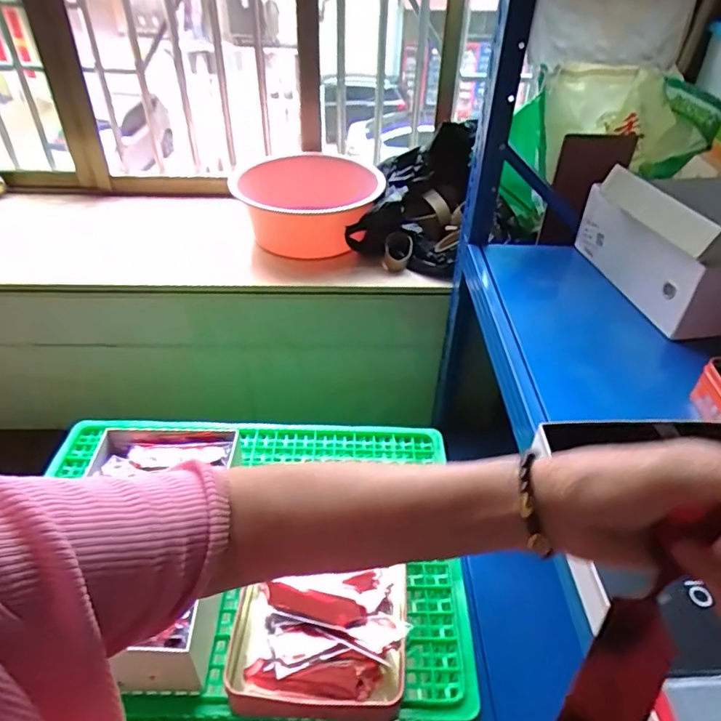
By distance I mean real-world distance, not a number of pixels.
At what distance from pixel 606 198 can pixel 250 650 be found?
0.824 metres

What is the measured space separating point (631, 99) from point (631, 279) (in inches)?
14.11

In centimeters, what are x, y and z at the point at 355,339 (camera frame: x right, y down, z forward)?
(-1.4, -5.4, 133.9)

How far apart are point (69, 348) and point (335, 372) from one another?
2.215ft

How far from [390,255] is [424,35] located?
615 millimetres

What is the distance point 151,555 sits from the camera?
269mm

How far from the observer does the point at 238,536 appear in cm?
31.4

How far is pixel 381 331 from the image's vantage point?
1.303 metres

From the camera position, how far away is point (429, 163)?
122.7 cm

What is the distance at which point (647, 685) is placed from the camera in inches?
9.70

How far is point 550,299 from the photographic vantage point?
3.312 feet

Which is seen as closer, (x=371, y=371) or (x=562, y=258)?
(x=562, y=258)

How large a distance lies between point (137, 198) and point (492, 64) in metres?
1.166

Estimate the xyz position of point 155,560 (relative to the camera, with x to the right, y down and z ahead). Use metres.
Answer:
(-0.104, 0.101, 0.270)

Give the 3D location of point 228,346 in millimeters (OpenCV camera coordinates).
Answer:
(-332, -36, 1340)

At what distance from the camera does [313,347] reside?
1.358 metres

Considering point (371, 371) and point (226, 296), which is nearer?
point (226, 296)

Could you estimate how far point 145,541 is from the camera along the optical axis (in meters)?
0.270

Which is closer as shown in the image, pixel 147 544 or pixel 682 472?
pixel 682 472

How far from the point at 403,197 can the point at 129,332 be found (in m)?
0.726

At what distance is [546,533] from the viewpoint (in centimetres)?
26.8

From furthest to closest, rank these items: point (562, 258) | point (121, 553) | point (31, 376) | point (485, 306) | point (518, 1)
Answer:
point (31, 376) → point (485, 306) → point (562, 258) → point (518, 1) → point (121, 553)

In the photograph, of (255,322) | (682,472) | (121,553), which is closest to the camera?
(682,472)
